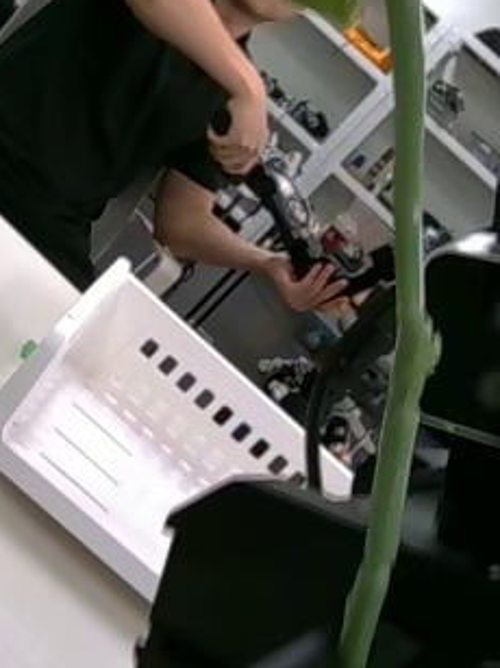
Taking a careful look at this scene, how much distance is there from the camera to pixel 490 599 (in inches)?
6.91

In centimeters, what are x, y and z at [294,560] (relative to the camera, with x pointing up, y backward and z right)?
(-4.9, -19.4, 0.9)

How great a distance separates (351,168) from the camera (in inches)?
219.52

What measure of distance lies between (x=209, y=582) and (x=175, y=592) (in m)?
0.010

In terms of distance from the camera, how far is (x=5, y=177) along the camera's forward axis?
4.468 ft

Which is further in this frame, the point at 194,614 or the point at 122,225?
the point at 122,225

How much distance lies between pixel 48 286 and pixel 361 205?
4672 millimetres

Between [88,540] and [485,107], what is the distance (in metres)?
5.430

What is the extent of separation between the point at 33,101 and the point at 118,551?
928 millimetres

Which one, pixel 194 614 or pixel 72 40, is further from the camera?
pixel 72 40

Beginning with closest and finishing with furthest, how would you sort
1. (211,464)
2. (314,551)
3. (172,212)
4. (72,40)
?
1. (314,551)
2. (211,464)
3. (72,40)
4. (172,212)

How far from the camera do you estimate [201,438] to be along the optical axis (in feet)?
2.854

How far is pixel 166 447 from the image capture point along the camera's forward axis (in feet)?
2.807

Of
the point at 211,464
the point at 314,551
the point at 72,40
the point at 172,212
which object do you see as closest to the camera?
the point at 314,551

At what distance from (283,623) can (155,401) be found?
0.674 m

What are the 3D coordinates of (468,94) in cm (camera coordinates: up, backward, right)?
(153.9, -554.8, 139.0)

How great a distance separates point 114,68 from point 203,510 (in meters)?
1.241

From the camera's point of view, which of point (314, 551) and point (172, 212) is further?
point (172, 212)

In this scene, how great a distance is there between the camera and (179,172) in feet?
4.860

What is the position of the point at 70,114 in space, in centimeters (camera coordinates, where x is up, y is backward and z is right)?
(35.9, -134.8, -29.1)

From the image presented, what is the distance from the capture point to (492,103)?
5.538 meters

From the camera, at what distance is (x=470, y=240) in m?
0.199

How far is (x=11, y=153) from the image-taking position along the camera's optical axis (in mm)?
1351
